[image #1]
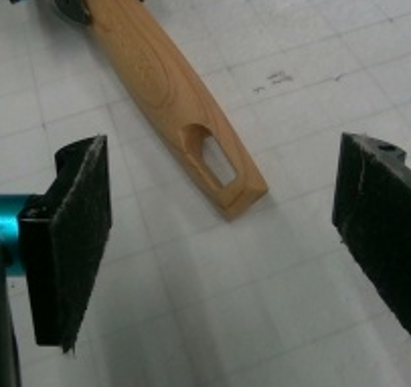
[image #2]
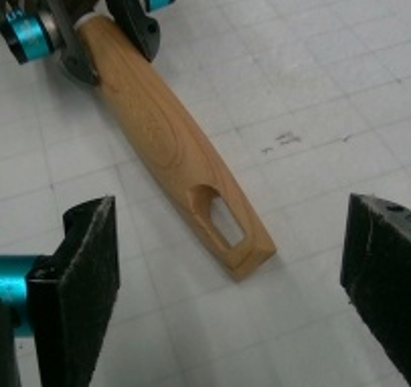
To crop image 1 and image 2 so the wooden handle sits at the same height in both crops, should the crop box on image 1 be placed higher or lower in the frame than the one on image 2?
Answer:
higher
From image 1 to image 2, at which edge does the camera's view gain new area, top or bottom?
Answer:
top
